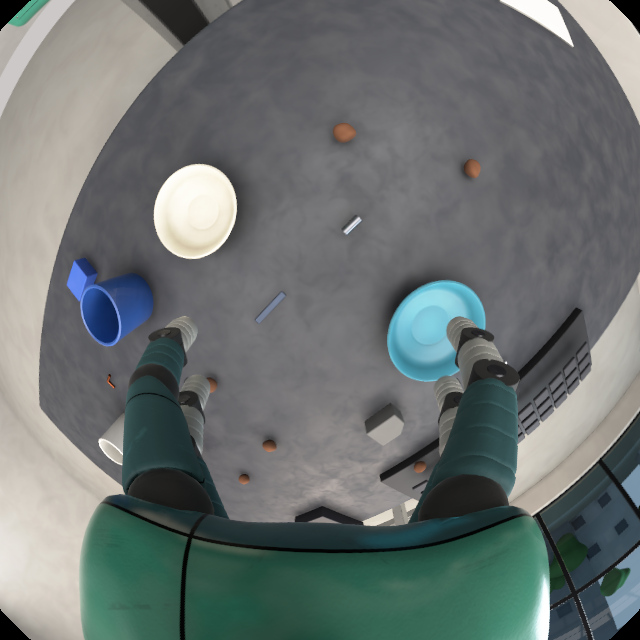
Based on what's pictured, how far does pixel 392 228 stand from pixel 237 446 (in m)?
0.399

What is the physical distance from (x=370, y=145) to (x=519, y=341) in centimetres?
33.8

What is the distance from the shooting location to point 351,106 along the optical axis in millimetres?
213

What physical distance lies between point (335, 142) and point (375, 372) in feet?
0.914

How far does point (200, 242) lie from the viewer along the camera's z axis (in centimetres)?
25.8

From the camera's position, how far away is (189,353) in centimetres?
32.3

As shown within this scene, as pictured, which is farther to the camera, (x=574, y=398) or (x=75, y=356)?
(x=574, y=398)

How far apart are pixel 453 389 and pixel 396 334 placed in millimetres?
171

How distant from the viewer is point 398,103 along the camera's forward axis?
0.209m

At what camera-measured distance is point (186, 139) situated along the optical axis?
0.224 meters

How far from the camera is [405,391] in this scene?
0.338 metres

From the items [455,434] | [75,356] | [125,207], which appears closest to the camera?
[455,434]

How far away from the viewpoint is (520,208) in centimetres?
24.3

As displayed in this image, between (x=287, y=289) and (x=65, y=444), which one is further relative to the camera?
(x=65, y=444)

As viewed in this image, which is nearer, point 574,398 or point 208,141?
point 208,141

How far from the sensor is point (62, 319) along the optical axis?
0.310 metres

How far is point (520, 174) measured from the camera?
0.226m

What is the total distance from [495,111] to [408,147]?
0.149 meters

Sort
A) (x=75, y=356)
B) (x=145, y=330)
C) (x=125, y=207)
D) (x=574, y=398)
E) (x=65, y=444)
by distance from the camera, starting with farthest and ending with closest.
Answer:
(x=65, y=444) → (x=574, y=398) → (x=75, y=356) → (x=145, y=330) → (x=125, y=207)

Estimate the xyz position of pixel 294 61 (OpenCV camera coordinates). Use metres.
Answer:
(-0.029, -0.294, 0.190)

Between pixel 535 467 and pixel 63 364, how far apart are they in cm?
318.9

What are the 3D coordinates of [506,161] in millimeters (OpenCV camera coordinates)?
(233, -198, 222)

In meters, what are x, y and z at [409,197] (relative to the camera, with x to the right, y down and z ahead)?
(0.097, -0.133, 0.250)
